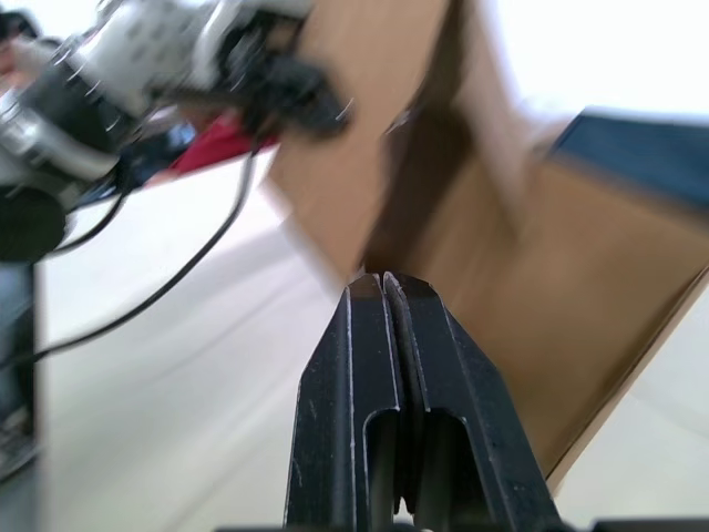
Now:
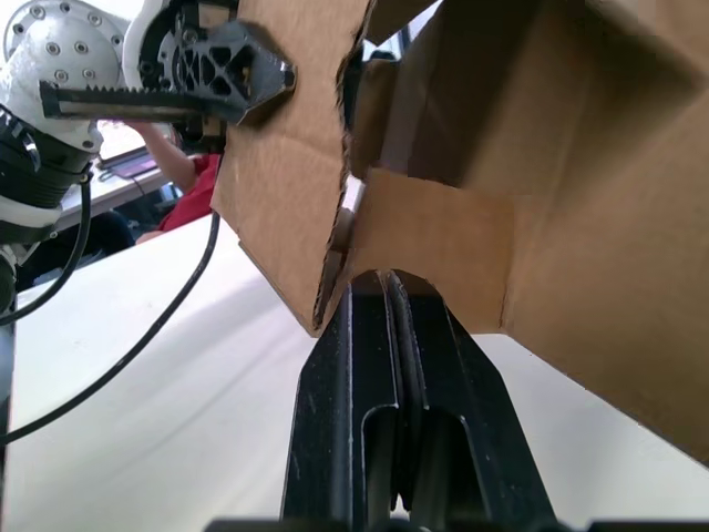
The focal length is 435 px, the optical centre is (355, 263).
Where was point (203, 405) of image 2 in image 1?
[218, 339]
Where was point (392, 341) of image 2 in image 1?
on the gripper
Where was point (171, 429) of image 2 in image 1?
[189, 357]
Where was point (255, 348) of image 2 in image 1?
[267, 295]
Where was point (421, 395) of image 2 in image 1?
on the gripper
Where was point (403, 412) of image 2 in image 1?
on the gripper
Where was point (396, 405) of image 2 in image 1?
on the gripper
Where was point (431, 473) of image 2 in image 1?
on the gripper
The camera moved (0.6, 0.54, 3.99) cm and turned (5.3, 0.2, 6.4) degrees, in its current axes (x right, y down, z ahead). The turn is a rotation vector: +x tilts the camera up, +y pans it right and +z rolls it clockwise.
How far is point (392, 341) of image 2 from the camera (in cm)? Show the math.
Same point in image 1: it moves with the camera, so can't triangulate
Depth by eye ≈ 6.8 cm
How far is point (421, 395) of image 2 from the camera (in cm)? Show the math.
Same point in image 1: it moves with the camera, so can't triangulate
Depth by eye ≈ 6.1 cm
